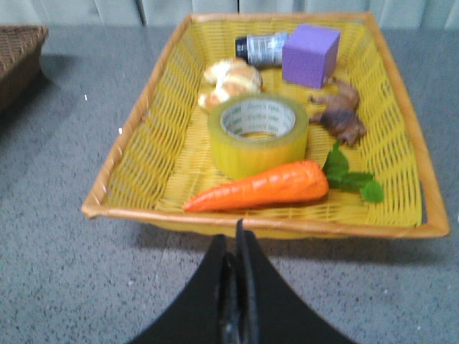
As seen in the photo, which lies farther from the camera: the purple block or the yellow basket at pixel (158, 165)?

the purple block

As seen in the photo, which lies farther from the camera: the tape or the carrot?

the tape

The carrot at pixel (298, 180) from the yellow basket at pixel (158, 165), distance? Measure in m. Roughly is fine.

0.15 m

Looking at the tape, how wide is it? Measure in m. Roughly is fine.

0.11 m

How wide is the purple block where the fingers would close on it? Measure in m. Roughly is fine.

0.08 m

